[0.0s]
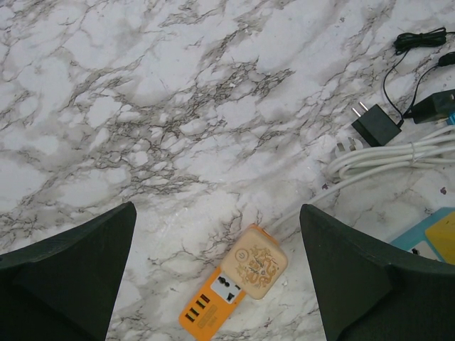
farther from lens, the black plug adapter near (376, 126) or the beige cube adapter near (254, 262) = black plug adapter
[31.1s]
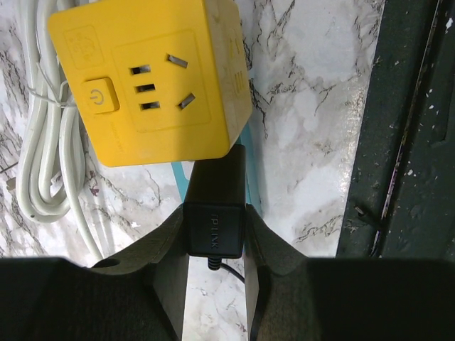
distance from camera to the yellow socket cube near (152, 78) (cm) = 9.7
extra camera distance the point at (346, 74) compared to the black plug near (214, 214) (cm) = 4.8
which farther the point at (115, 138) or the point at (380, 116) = point at (380, 116)
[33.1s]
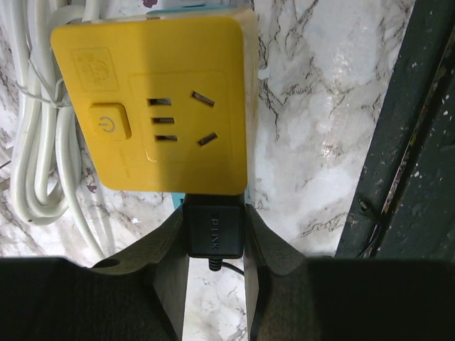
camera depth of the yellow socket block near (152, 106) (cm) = 8.8
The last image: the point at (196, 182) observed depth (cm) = 10.3
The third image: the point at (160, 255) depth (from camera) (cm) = 8.0
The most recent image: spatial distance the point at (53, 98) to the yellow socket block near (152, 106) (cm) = 10.6
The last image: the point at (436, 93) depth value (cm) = 16.4
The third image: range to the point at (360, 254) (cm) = 24.7
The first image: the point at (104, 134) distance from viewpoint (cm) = 42.1
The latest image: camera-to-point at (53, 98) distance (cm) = 15.7
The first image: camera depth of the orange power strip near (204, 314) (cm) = 35.1
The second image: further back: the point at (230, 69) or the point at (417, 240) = point at (417, 240)
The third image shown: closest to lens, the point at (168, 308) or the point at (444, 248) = point at (168, 308)
